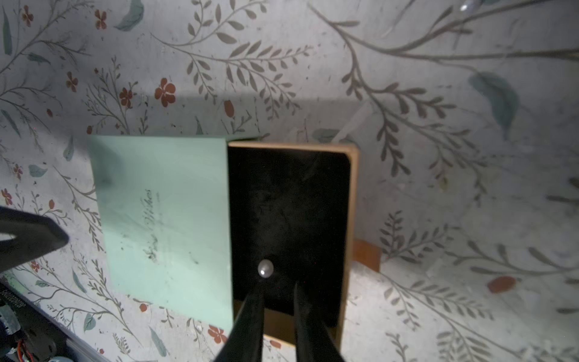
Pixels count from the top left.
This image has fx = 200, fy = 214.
Find the depth of point (357, 29).
Answer:
About 9.2 centimetres
Find the depth of point (473, 300).
Answer:
About 9.8 centimetres
Find the depth of point (140, 36).
Answer:
About 13.0 centimetres
Find the depth of point (417, 239).
Answer:
About 10.1 centimetres
Find the depth of point (171, 275).
Answer:
About 10.6 centimetres
Find the depth of point (158, 146).
Answer:
About 9.3 centimetres
What is the direct line distance between point (357, 29) and point (171, 275)?
Answer:
About 14.5 centimetres
